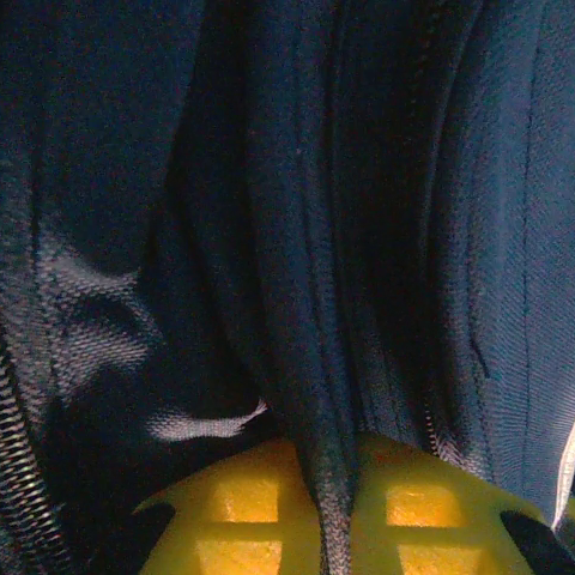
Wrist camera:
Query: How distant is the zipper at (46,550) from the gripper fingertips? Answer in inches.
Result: 2.1 in away.
